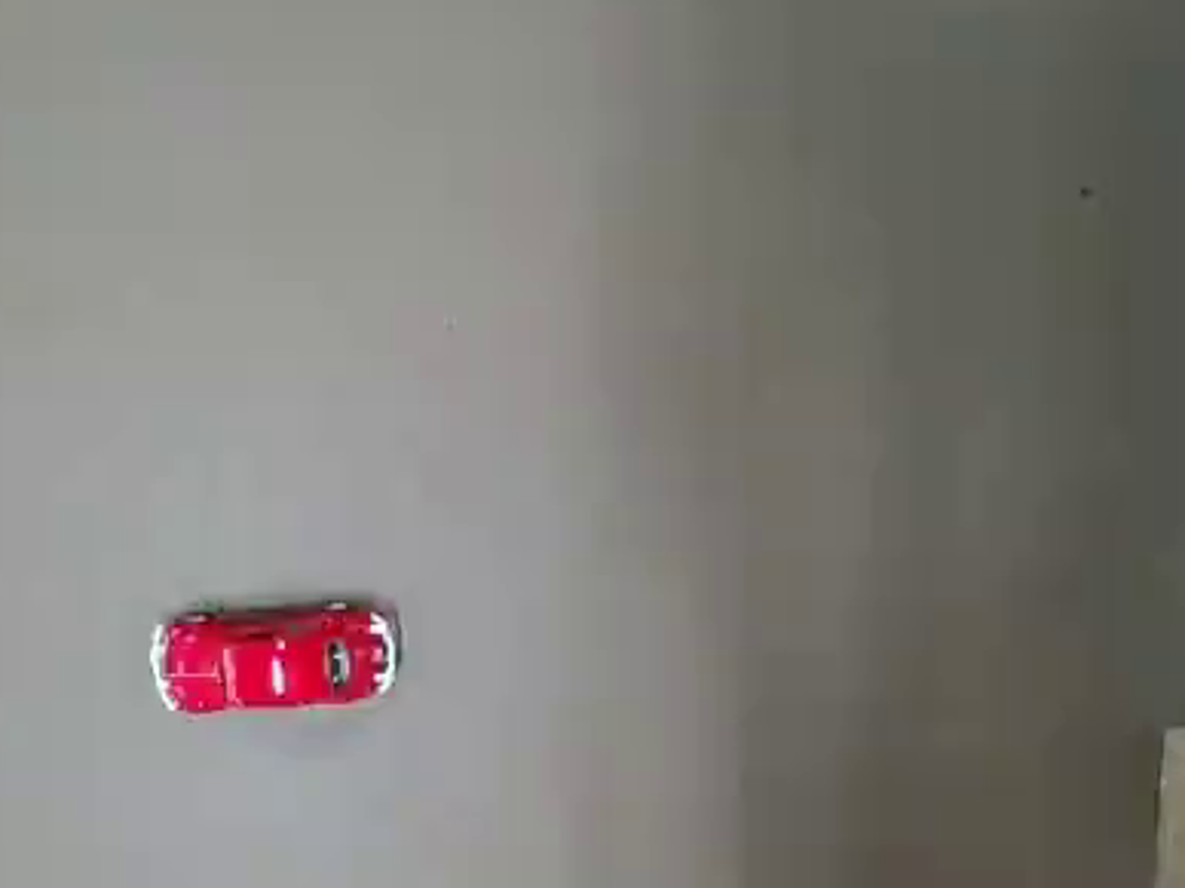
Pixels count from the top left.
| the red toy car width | 5 cm |
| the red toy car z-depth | 55 cm |
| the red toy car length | 12 cm |
